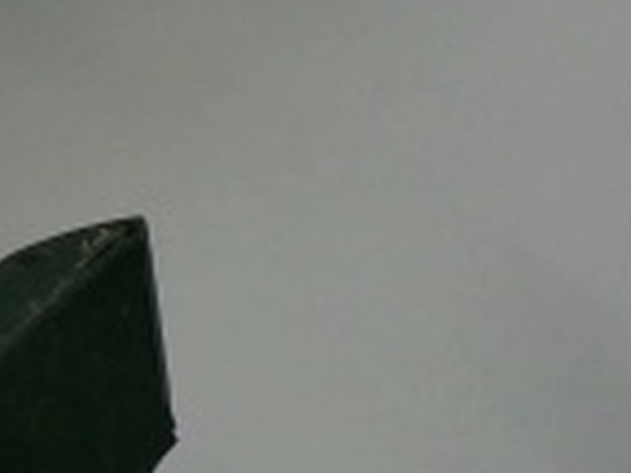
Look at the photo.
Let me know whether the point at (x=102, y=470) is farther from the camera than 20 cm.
No.
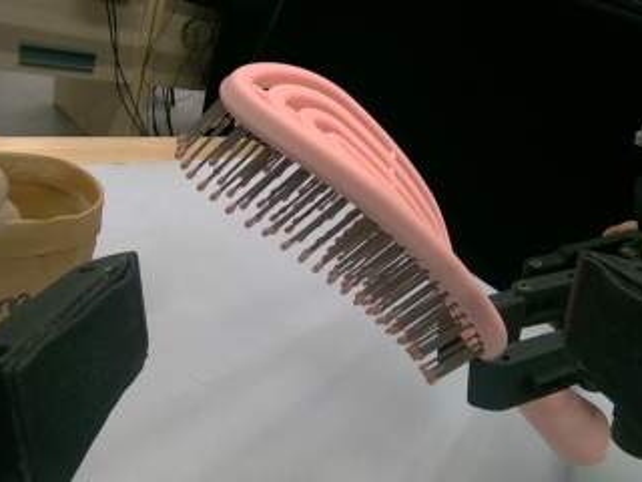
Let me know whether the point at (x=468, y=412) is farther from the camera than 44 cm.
No.
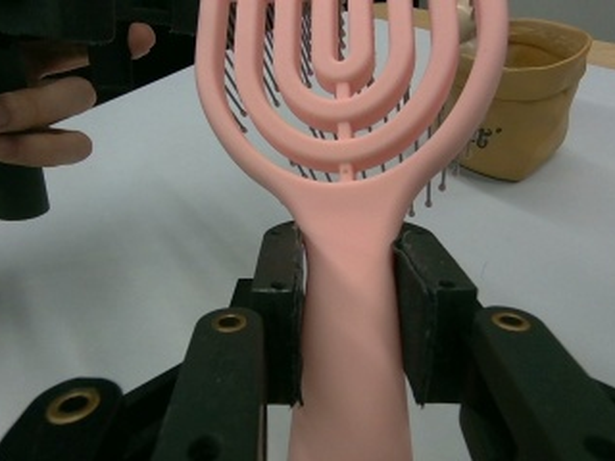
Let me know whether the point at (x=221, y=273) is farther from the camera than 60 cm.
No.
